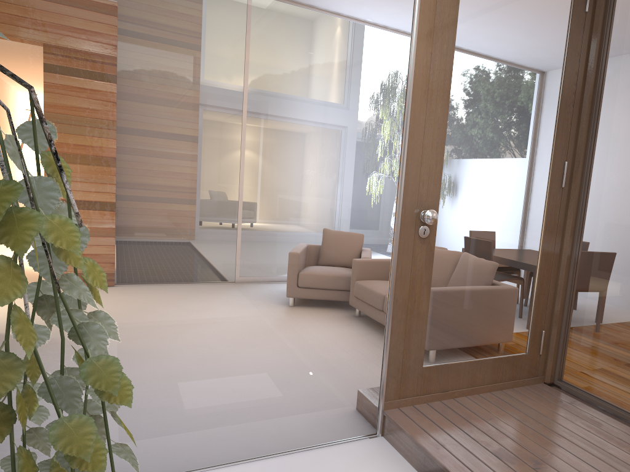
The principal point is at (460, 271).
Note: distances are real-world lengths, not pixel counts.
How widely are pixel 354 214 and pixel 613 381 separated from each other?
1.65 meters

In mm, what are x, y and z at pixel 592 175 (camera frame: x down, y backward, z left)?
(-545, -2947, -743)

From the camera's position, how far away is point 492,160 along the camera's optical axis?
268 centimetres

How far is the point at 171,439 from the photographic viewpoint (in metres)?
2.06

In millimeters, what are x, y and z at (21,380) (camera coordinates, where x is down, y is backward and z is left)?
(48, -228, 193)

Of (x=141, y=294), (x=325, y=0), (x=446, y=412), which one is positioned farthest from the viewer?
(x=446, y=412)

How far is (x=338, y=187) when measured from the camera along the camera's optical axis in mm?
2254

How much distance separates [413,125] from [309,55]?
536 millimetres

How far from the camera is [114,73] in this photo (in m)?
1.76

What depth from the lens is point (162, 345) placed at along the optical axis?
1.98 meters

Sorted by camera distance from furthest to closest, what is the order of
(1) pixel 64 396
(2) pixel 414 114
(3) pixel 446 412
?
(3) pixel 446 412
(2) pixel 414 114
(1) pixel 64 396

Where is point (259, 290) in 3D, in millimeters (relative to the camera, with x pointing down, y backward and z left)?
(81, -2148, 832)

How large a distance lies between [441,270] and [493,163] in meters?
0.62

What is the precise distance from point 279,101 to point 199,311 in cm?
88

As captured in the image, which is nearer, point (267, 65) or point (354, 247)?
point (267, 65)

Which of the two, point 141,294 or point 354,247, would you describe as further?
point 354,247

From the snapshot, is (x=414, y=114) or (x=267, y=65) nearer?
(x=267, y=65)

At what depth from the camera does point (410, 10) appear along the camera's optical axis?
2.29 m

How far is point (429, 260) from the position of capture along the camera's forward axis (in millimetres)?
2569

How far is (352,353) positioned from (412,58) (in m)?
1.38

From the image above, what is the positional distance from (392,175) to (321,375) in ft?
3.17

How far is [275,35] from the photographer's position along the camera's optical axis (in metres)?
2.01

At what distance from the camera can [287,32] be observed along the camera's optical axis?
79.9 inches
